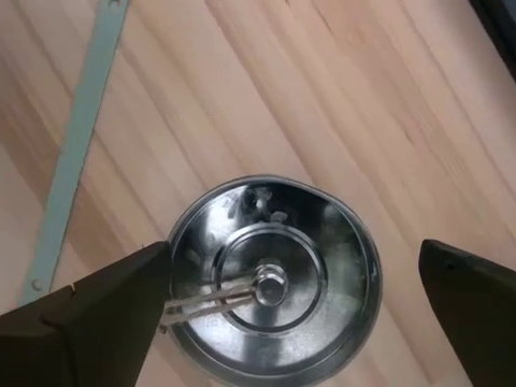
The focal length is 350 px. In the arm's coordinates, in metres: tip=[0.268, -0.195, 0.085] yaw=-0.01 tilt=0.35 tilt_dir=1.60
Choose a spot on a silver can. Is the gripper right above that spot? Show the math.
Silver can: at (273, 253)
Where the gripper would land: (299, 256)
Gap right in the image ≈ -0.008 m
Gap up in the image ≈ 0.001 m
Image right, in the arm's axes = (cos(yaw), sin(yaw)) = (cos(-0.01), sin(-0.01)) = (1.000, -0.010)
Image up, in the arm's axes = (-sin(yaw), cos(yaw)) = (0.010, 1.000)
Move = gap right * image right + gap up * image up = -0.008 * (1.000, -0.010) + 0.001 * (0.010, 1.000) = (-0.008, 0.001) m
New position = tip + move = (0.268, -0.195) + (-0.008, 0.001) = (0.260, -0.194) m
Distance to move = sqrt((-0.008)^2 + 0.001^2) = 0.008 m
Lined up (within 0.02 m)? 0.008 < 0.02, so yes
